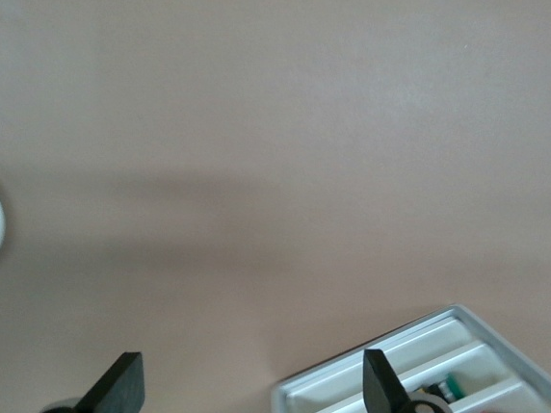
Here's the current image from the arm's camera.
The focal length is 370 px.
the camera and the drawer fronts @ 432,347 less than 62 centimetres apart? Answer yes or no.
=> Yes.
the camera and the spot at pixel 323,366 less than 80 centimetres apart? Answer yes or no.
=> Yes.
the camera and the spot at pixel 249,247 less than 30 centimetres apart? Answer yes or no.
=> No.
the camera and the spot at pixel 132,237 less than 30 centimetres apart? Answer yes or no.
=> No.
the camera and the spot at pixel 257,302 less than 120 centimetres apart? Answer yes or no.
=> Yes.
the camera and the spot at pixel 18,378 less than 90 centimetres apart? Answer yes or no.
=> Yes.
